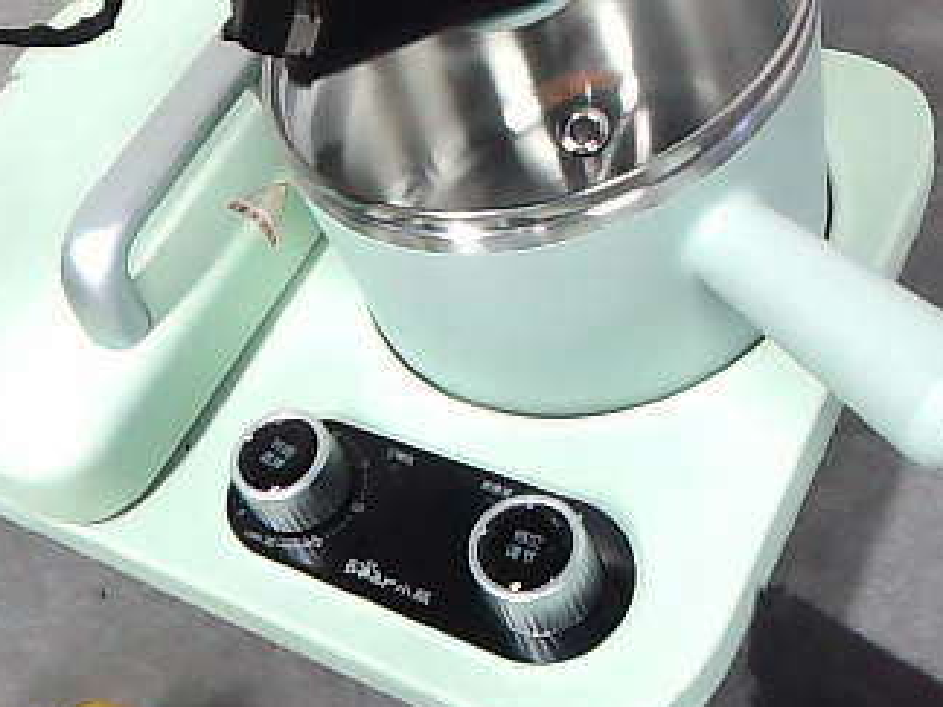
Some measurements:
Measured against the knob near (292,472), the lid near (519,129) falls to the right in the image.
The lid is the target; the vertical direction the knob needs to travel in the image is up.
